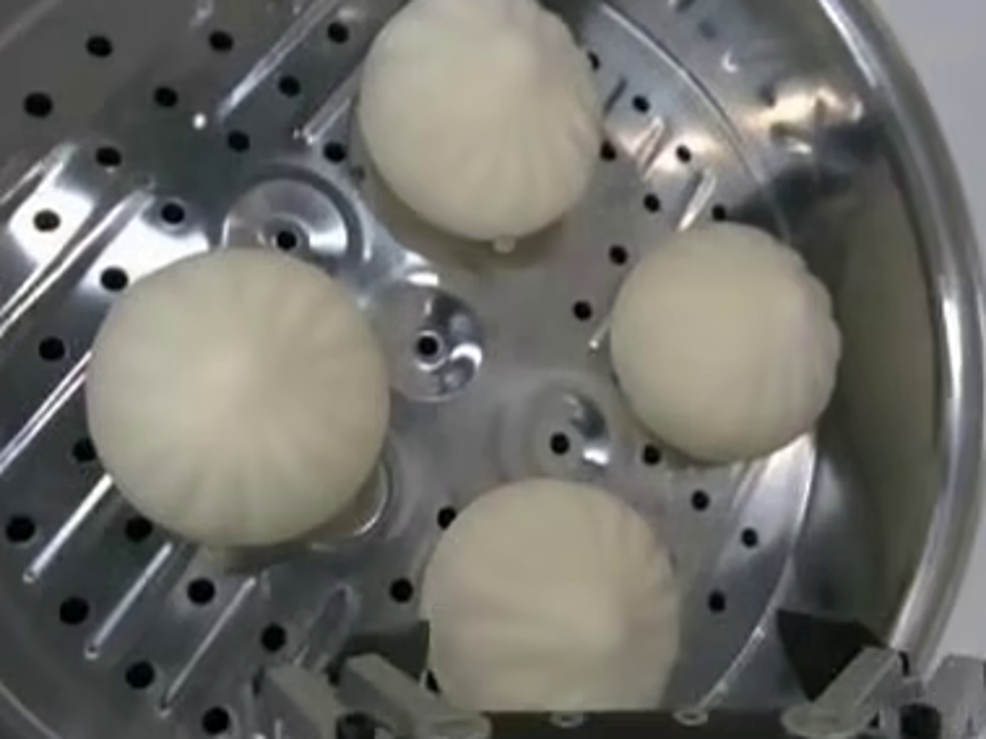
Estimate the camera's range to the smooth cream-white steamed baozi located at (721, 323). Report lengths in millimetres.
The camera is 243 millimetres from the smooth cream-white steamed baozi located at (721, 323).
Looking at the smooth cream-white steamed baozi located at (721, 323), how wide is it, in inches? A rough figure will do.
Probably around 3 inches.
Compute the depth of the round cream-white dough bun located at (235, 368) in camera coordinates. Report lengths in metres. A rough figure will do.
Roughly 0.19 metres from the viewpoint.
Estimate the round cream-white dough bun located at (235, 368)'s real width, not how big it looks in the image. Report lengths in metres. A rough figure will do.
Roughly 0.07 metres.
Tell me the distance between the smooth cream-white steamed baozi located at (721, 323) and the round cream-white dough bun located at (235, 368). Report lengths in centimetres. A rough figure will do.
Somewhere around 13 centimetres.
